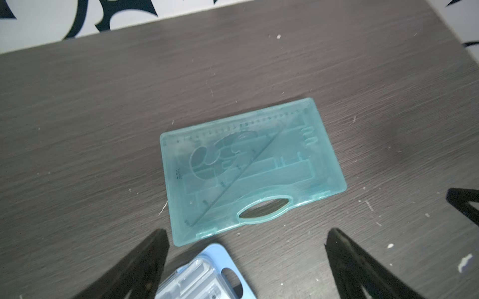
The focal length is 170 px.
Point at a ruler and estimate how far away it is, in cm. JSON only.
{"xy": [233, 127], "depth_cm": 28.5}
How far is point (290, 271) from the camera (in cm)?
23.2
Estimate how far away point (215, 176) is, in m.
0.261
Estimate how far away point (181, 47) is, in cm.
32.6
